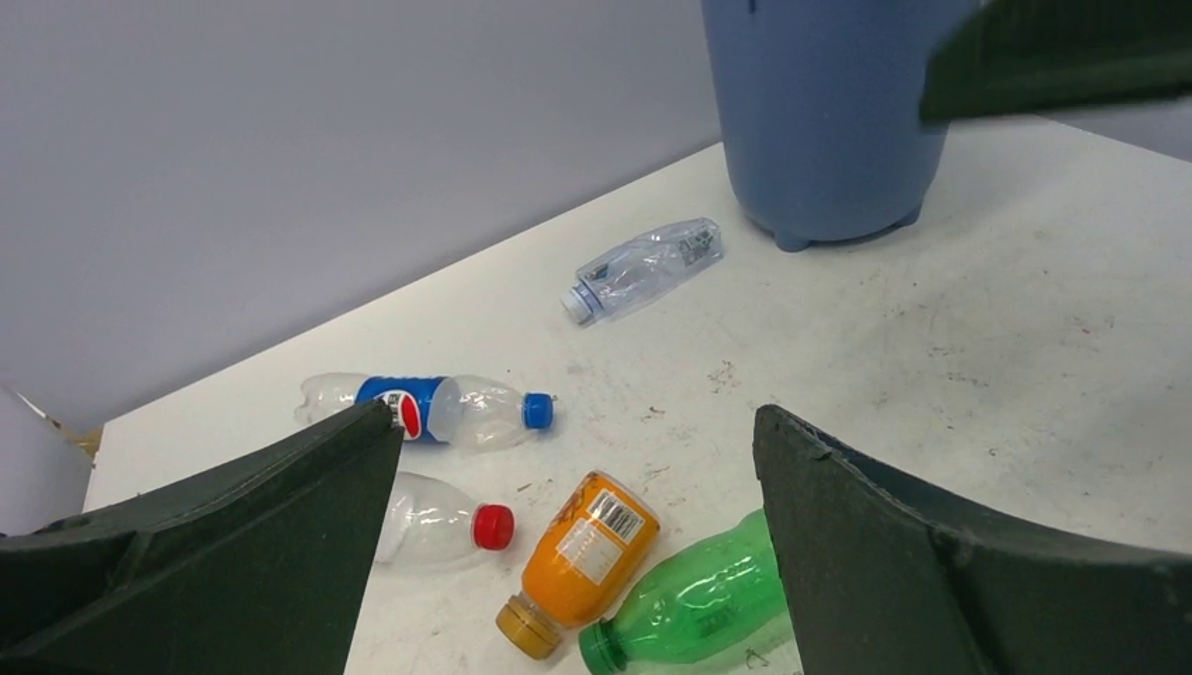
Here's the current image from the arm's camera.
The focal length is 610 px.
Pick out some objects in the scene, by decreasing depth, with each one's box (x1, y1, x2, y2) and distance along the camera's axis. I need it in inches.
clear plastic water bottle: [561, 218, 724, 325], 24.3 in
clear plastic water bottle: [295, 373, 554, 449], 20.4 in
blue plastic bin: [703, 0, 978, 250], 20.3 in
clear plastic water bottle: [374, 471, 514, 567], 17.5 in
orange bottle: [496, 471, 661, 660], 15.0 in
green plastic bottle: [579, 509, 787, 675], 14.1 in

